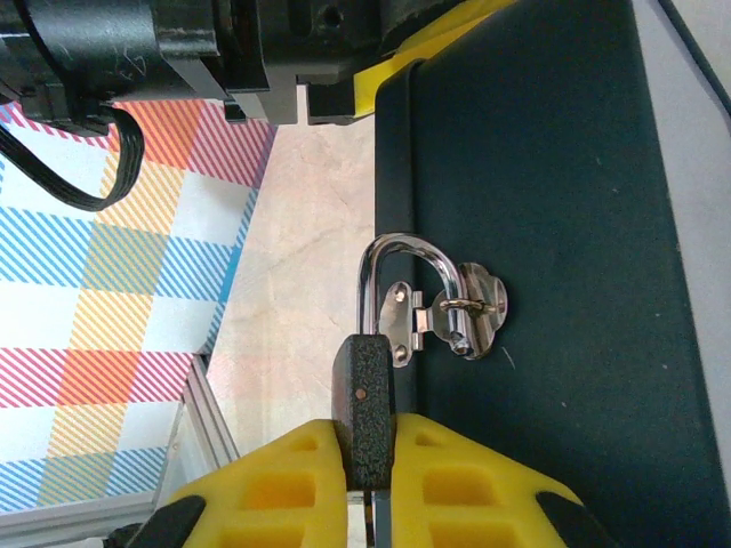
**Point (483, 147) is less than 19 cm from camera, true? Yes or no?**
Yes.

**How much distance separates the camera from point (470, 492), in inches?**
2.8

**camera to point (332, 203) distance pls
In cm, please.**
40.7

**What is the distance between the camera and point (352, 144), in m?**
0.394

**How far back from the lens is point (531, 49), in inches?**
4.3

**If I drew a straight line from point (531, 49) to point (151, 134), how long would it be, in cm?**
51.2

